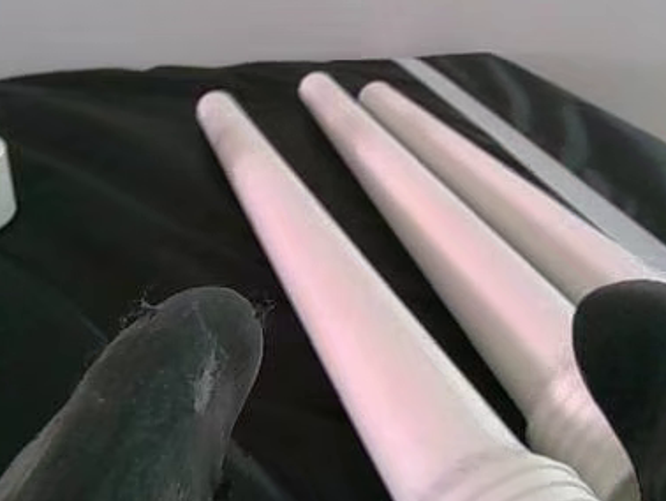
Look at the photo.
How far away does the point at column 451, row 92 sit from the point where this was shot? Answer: Looks like 614 mm.
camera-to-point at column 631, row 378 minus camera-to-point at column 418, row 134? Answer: About -329 mm.
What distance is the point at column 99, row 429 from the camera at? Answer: I'd estimate 66 mm.
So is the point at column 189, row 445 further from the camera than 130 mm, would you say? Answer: No.
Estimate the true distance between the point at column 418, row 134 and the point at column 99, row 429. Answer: Best guess: 366 mm.
